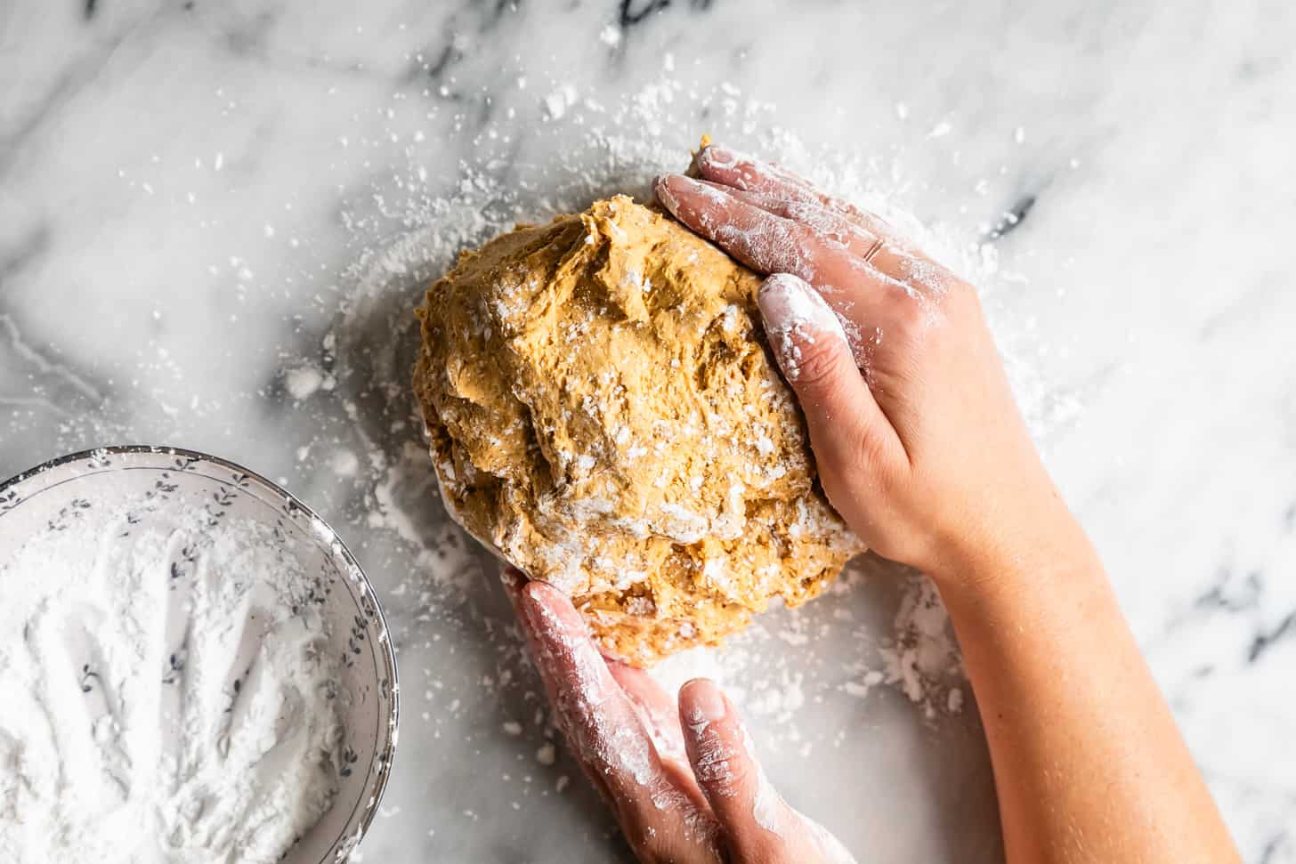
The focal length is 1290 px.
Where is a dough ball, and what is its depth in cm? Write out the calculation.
Position in the image: (625, 429)
Edges: (489, 242), (757, 608)
Apparent size = √((757 - 489)² + (608 - 242)²) = 454 px
Physical size ≈ 15.5 cm
Distance = focal length × physical size / apparent size = 1290 × 15.5 / 454 = 44.0 cm
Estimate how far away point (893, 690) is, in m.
0.52
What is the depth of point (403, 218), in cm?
50.8
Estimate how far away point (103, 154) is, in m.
0.50
